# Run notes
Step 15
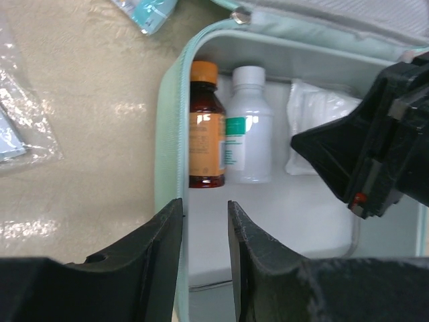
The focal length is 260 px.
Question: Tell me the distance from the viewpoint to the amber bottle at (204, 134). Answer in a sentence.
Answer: I'd say 198 mm.

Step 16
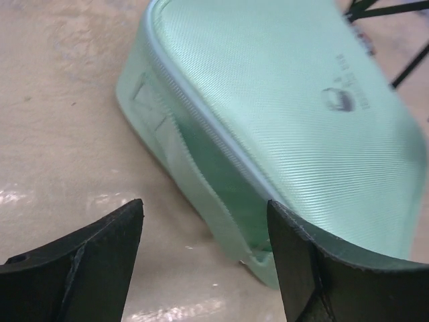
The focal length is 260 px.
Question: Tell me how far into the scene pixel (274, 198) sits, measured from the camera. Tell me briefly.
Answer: Estimated at 148 mm.

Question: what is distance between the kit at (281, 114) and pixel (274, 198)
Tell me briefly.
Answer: approx 55 mm

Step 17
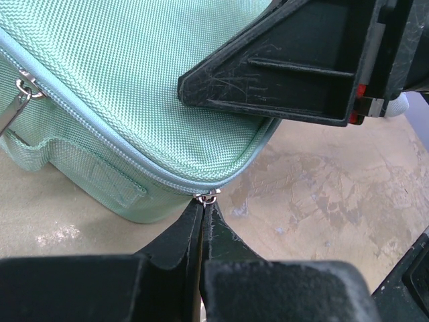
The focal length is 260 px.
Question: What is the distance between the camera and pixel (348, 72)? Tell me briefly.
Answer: Estimated at 124 mm.

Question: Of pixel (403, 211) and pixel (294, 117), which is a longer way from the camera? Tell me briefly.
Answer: Probably pixel (403, 211).

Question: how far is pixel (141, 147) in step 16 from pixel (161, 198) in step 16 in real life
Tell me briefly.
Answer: Roughly 46 mm in a straight line.

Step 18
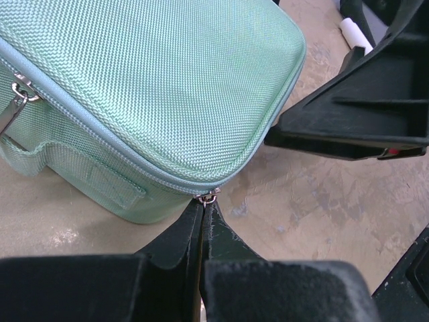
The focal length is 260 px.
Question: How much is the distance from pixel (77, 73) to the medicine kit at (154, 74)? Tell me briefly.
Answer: Best guess: 32 mm.

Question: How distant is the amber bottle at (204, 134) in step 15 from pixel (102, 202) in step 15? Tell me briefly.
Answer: Somewhere around 106 mm.

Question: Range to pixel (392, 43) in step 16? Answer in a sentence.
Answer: It's 522 mm away.

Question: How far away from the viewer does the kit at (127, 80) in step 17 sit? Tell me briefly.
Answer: 120 mm.

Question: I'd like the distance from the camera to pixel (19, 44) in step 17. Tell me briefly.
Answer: 102 mm.

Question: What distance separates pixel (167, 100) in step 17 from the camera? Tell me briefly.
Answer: About 128 mm from the camera.

